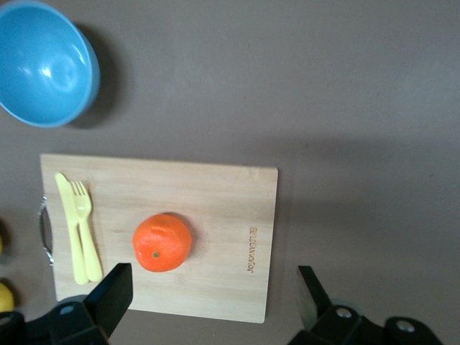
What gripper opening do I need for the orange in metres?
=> Approx. 0.073 metres
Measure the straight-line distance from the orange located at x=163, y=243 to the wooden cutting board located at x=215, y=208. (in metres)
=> Approx. 0.084 metres
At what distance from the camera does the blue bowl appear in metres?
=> Approx. 0.353 metres
